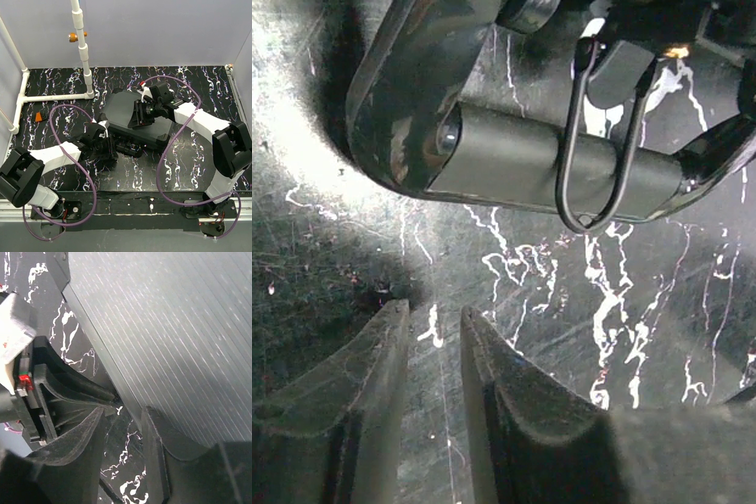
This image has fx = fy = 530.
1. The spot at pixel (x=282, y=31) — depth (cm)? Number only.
10.8
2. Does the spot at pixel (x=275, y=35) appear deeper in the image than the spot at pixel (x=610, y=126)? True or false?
false
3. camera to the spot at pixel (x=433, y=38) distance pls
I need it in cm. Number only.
9.5
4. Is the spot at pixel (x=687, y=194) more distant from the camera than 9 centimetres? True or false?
true
